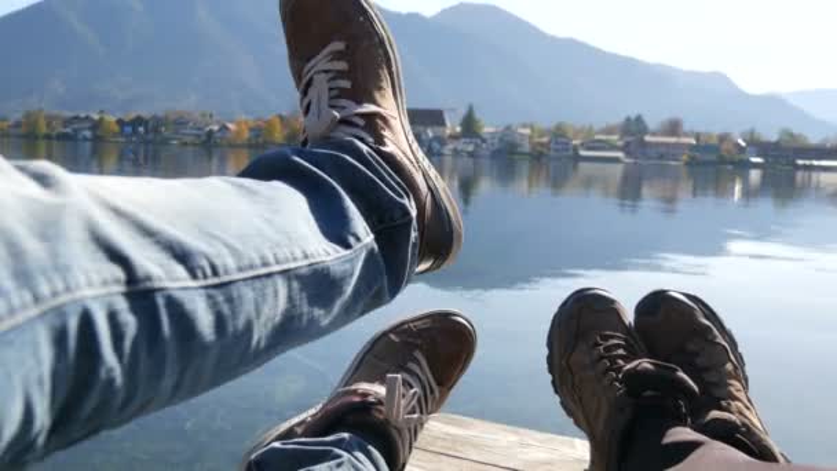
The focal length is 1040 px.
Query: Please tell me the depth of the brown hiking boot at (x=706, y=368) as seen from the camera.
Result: I'd estimate 1150 millimeters.
